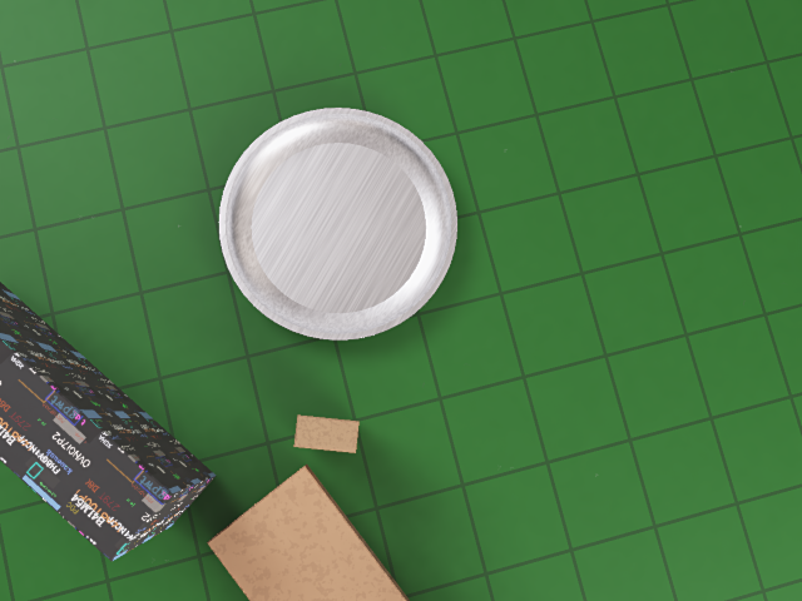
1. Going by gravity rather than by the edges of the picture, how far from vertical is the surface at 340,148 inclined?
88 degrees
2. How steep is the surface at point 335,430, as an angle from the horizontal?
0 degrees
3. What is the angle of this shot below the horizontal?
81 degrees
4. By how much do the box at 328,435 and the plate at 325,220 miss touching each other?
5 cm
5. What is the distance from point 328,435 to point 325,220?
16 cm
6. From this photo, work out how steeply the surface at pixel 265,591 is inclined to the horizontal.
0 degrees
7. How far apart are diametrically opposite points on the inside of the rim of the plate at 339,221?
14 cm
